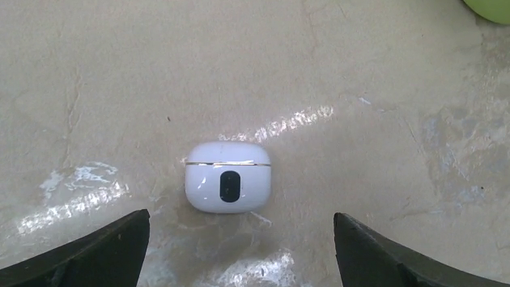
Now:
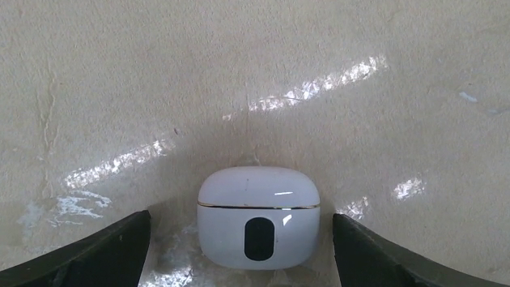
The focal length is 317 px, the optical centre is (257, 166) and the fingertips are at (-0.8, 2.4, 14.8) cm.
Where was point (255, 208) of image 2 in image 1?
[227, 164]
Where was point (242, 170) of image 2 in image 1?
[217, 142]
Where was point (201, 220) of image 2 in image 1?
[188, 174]
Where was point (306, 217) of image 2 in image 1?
[262, 172]
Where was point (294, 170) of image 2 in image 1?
[253, 144]
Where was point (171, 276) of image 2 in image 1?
[162, 227]
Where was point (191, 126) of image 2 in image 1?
[180, 116]
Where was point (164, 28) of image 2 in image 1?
[163, 49]
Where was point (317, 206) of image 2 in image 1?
[269, 165]
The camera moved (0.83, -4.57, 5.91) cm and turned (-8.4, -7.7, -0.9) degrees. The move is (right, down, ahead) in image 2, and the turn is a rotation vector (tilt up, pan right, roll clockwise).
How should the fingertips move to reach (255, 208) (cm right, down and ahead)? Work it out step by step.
Match in image 1: (227, 164)
Lens distortion: small
Without the rotation = (227, 164) rotated by (8.4, 7.7, 0.9) degrees = (270, 117)
Parallax in y = 117 - 208 = -91 px
Pixels from centre = 117 - 166 = -49 px
Depth = (focal length · move down - pixels from centre · move ahead) / parallax = (317 · (-4.57) - (-49) · 5.91) / (-91) = (-1448.69 - (-289.59)) / (-91) = -1159.1 / (-91) = 12.7 cm
Right of the camera = (x - centre x) · depth / focal length = (255 - 257) · 12.7 / 317 = -0.1 cm
Down from the camera = (y - centre y) · depth / focal length = (208 - 166) · 12.7 / 317 = 1.7 cm
From the fingertips = (right, down, depth) - fingertips = (-0.1, 1.7, 12.7) - (-0.8, 2.4, 14.8) = (0.7, -0.7, -2.1) cm
Would the fingertips close on that exact spot? no
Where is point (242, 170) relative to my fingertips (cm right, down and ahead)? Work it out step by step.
Match in image 1: (217, 142)
Lens distortion: small
Without the rotation = (217, 142) rotated by (8.4, 7.7, 0.9) degrees = (260, 94)
Parallax in y = 94 - 170 = -76 px
Pixels from centre = 94 - 166 = -72 px
Depth = (focal length · move down - pixels from centre · move ahead) / parallax = (317 · (-4.57) - (-72) · 5.91) / (-76) = (-1448.69 - (-425.52)) / (-76) = -1023.17 / (-76) = 13.5 cm
Right of the camera = (x - centre x) · depth / focal length = (242 - 257) · 13.5 / 317 = -0.6 cm
Down from the camera = (y - centre y) · depth / focal length = (170 - 166) · 13.5 / 317 = 0.2 cm
From the fingertips = (right, down, depth) - fingertips = (-0.6, 0.2, 13.5) - (-0.8, 2.4, 14.8) = (0.2, -2.2, -1.3) cm
Would the fingertips close on that exact spot? no
